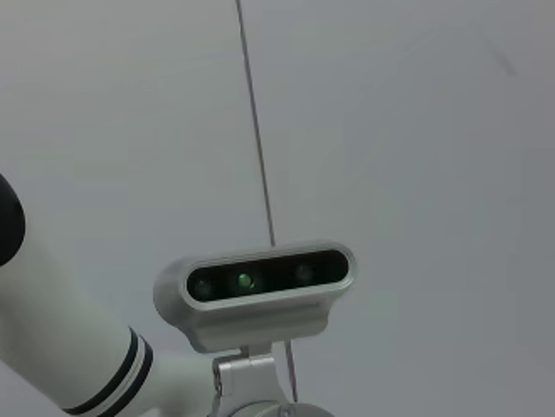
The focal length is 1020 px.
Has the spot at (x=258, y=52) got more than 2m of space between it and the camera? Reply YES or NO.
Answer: NO.
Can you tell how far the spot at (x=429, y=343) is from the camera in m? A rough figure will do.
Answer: 0.90
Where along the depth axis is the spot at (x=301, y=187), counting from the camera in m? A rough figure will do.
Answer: 0.90
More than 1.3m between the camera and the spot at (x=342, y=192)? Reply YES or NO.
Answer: NO.
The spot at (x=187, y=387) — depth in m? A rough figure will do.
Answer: 0.56
